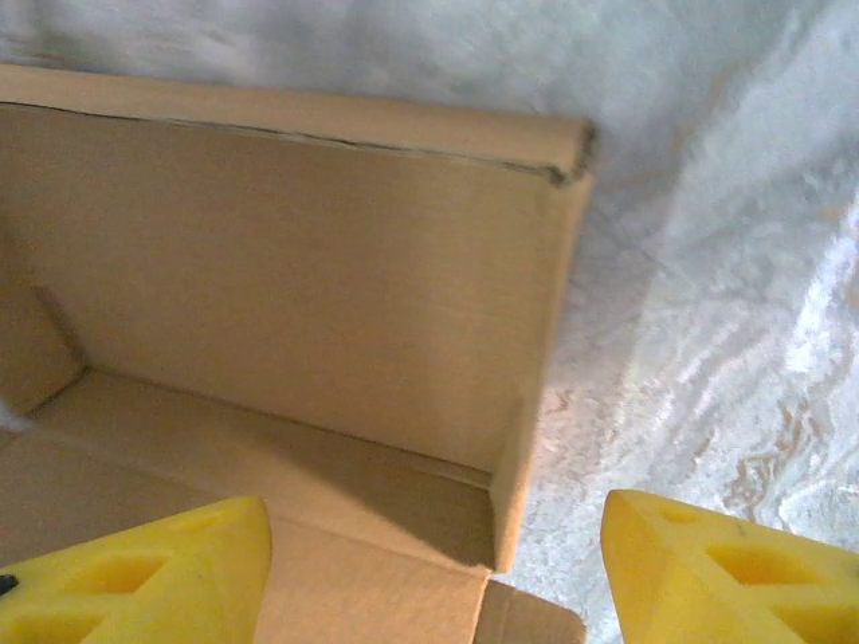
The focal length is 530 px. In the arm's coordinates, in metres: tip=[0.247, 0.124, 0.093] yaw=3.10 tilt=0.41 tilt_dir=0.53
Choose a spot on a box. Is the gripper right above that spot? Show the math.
Box: pixel (282, 295)
Where the gripper would land: (528, 281)
Error right in the picture ≈ -0.086 m
Error up in the picture ≈ -0.022 m
Picture right, in the arm's axes = (cos(yaw), sin(yaw)) = (cos(3.10), sin(3.10)) = (-0.999, 0.042)
Picture up, in the arm's axes = (-sin(yaw), cos(yaw)) = (-0.042, -0.999)
Move = error right × picture right + error up × picture up = -0.086 × (-0.999, 0.042) + (-0.022) × (-0.042, -0.999) = (0.087, 0.018) m
Goal = tip + move = (0.247, 0.124) + (0.087, 0.018) = (0.334, 0.142) m
Distance to move = √(0.087² + 0.018²) = 0.089 m
Lined up (within 0.02 m)? 0.089 ≥ 0.02, so no
